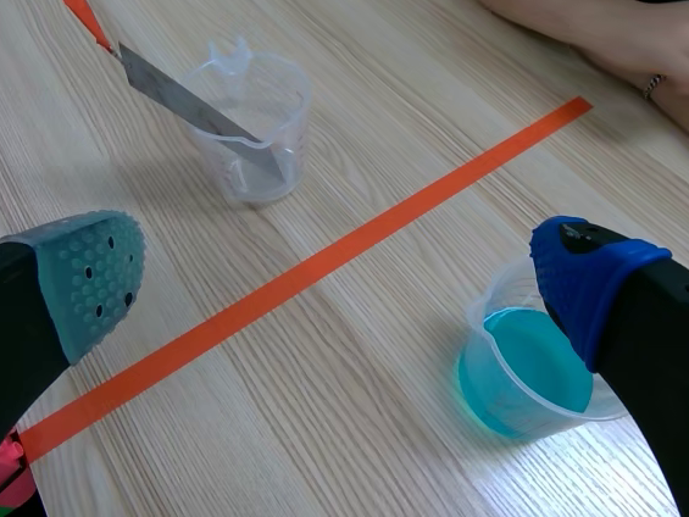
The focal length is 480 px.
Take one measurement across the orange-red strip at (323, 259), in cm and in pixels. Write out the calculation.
Real size ~ 54.0 cm
Edge pixels: (24, 449), (580, 98)
Size in pixels = sqrt((580 - 24)**2 + (449 - 98)**2) = 658 px
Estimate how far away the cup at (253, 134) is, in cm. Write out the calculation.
Real size ~ 13.2 cm
Edge pixels: (239, 38), (263, 203)
Size in pixels = sqrt((263 - 239)**2 + (203 - 38)**2) = 167 px
Depth = focal length * real size / size in pixels = 480 * 13.2 / 167 = 37.9 cm
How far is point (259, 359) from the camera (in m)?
0.323
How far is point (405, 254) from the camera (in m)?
0.377
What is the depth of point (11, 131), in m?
0.416
